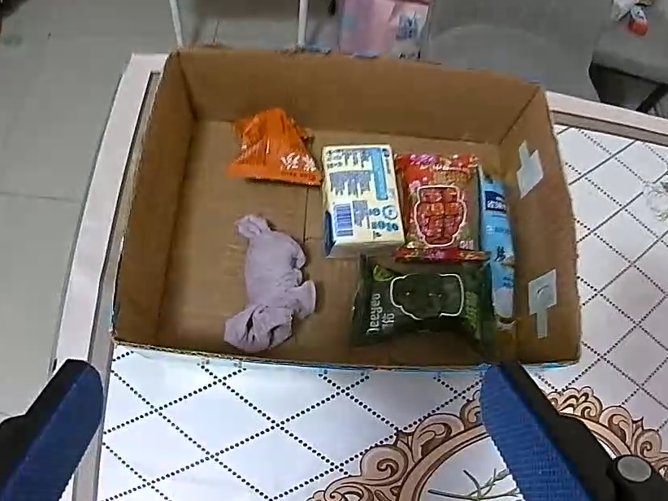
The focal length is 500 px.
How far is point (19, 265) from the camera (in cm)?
120.6
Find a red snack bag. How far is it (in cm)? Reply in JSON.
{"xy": [440, 187], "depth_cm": 44.9}
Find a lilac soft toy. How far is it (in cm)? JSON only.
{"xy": [278, 290], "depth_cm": 39.5}
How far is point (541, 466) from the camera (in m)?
0.078
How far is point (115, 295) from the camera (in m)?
0.325
